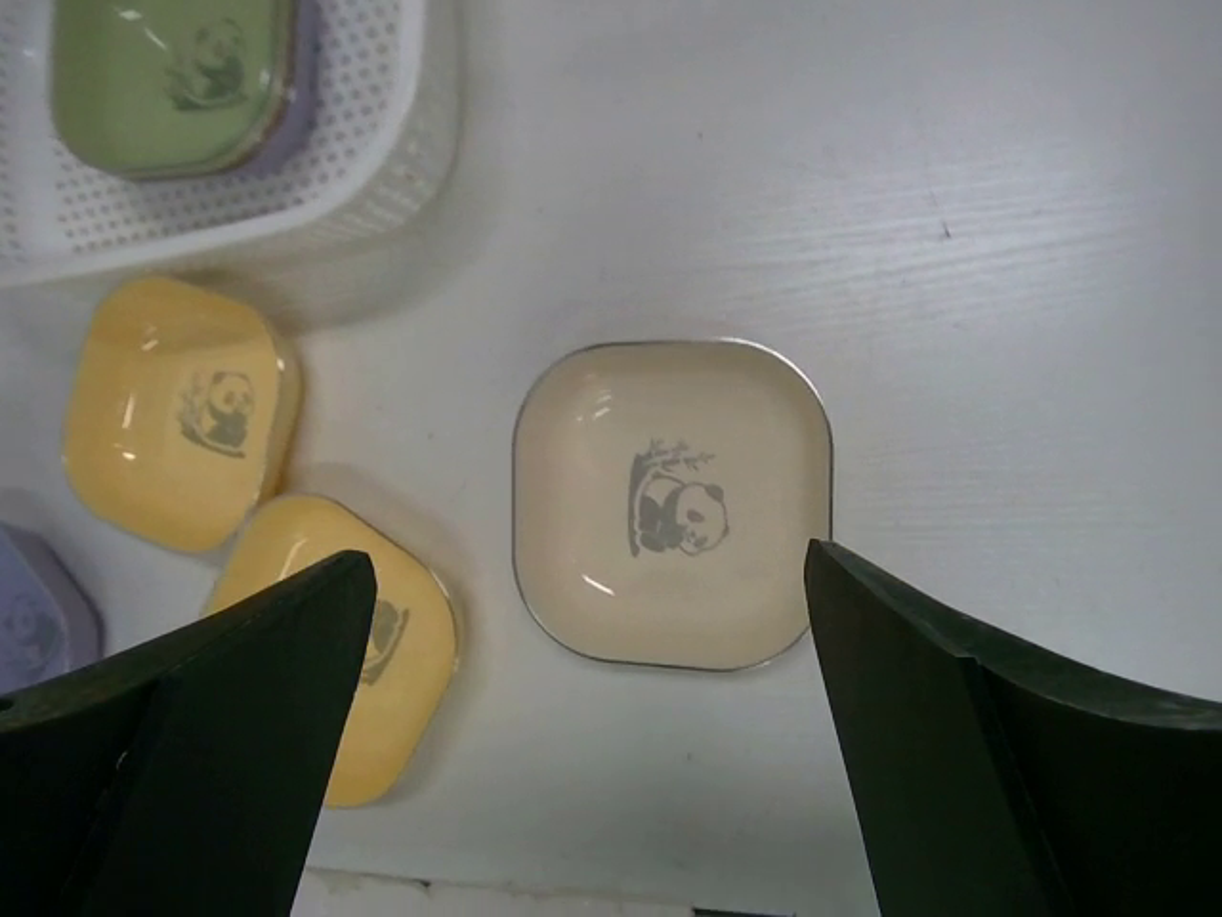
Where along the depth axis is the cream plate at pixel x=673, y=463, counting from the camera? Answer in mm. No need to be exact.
around 362 millimeters

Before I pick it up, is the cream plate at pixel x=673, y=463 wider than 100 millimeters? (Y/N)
Y

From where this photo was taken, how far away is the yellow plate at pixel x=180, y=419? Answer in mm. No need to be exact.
around 447 millimeters

